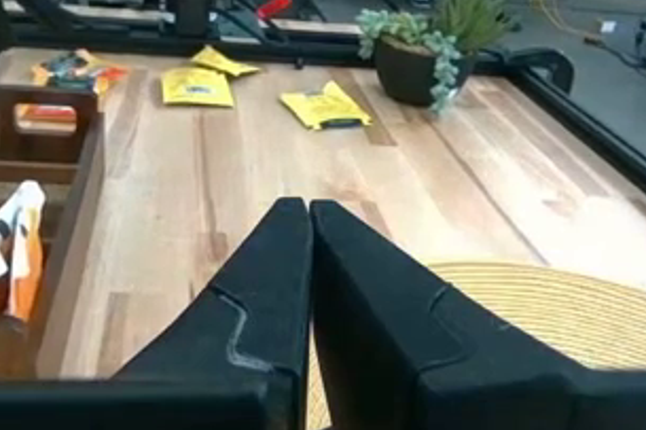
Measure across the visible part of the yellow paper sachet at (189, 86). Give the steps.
Actual span ≈ 6.4 cm
Edges: (161, 85), (229, 88)
Apparent span = √((229 − 161)² + (88 − 85)²) = 68 px
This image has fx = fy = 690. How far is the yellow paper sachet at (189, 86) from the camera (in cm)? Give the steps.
Distance = focal length × actual span ÷ apparent span = 690 × 6.4 ÷ 68 = 64.9 cm
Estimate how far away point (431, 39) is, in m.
0.654
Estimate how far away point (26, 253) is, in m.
0.265
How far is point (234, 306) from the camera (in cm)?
7.0
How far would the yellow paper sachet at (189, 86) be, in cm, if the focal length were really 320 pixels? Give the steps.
Distance = focal length × actual span ÷ apparent span = 320 × 6.4 ÷ 68 = 30.1 cm
